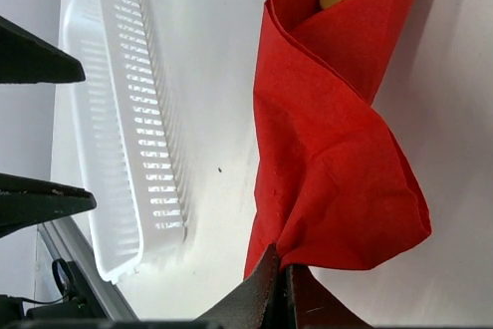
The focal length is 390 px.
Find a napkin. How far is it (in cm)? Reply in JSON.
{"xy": [340, 199], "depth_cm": 12.8}
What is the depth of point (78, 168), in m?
0.536
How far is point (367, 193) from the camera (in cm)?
12.4
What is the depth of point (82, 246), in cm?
54.0
